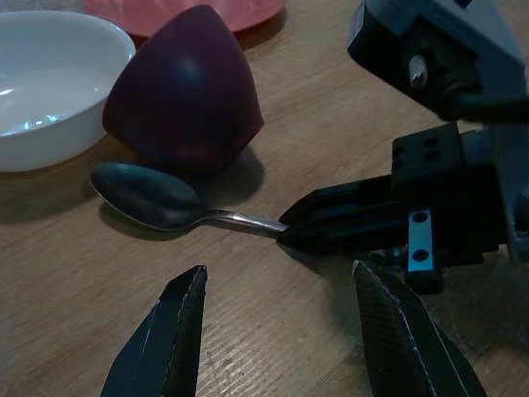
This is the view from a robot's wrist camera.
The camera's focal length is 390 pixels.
> Which half of the photo would a careless crop have to discard to lose the purple cup, left or right?
Left
> If the left and right halves of the photo were swapped, would the purple cup end up in the left half?
No
